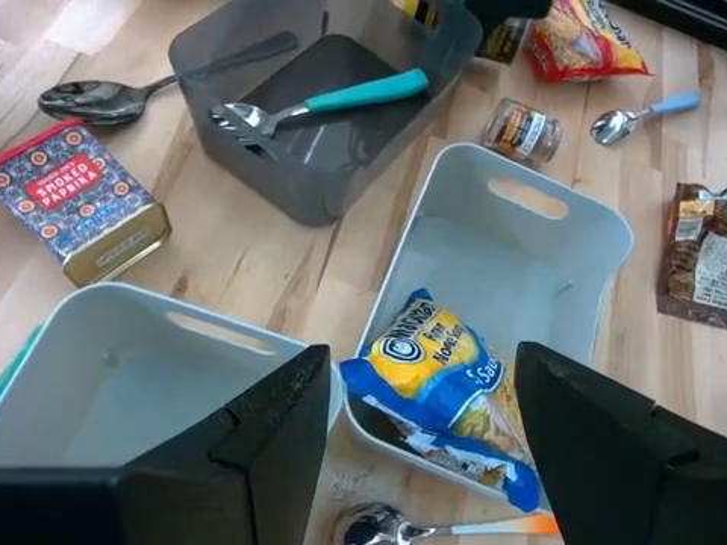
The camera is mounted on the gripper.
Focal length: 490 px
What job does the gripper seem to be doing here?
It seems to be sorting food items and cutlery into bins.
Given the paprika tin at [71, 194] and the spot at pixel [290, 56], return the one farther from the camera.
The spot at pixel [290, 56]
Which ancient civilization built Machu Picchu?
The Inca built Machu Picchu.
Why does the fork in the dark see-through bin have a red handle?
The fork's handle is teal, not red.
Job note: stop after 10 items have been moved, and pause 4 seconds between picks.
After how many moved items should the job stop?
The job should stop after 10 items.
Could you estimate how far the teal-handled fork at [332, 100] is from the camera, in cm? Write numbers in words.
Thirty-nine centimetres
As seen in the photo, which lies farther from the camera: the spot at pixel [303, 358] or the spot at pixel [3, 226]?
The spot at pixel [3, 226]
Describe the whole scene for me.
A black two-fingered gripper is held over a light wooden surface with two pale bins and a dark see-through bin. Food packets, a small jar, a patterned tin and several spoons are spread around them. Some items are already inside the bins.
Using depth, how far is the spot at pixel [290, 56] from the teal-handled fork at [332, 100], in cm? Write numbers in words.
Six centimetres
